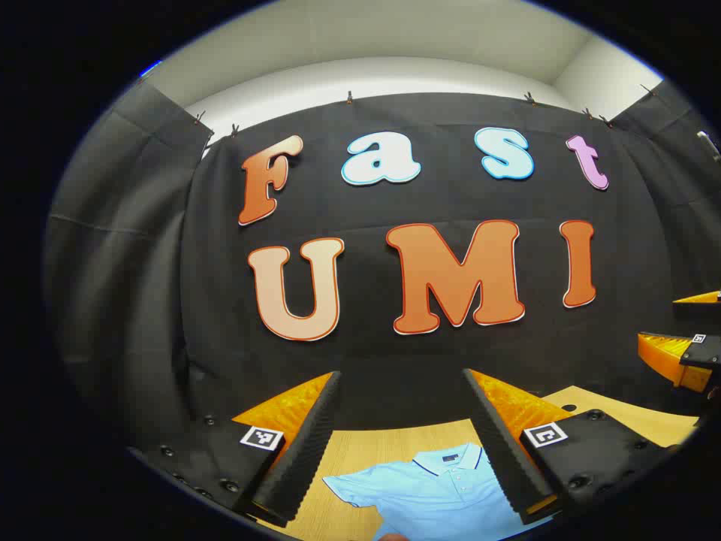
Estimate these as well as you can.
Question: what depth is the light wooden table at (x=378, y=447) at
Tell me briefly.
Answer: 507 mm, roughly.

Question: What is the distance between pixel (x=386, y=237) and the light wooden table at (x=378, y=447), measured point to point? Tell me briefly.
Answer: About 684 mm, straight-line.

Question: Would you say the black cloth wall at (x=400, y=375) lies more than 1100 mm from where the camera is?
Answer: No

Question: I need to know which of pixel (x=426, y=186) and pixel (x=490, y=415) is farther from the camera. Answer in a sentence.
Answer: That's pixel (x=426, y=186).

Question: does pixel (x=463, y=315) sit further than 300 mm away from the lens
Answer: Yes

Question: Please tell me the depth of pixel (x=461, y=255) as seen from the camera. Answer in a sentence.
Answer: The depth is 607 mm.

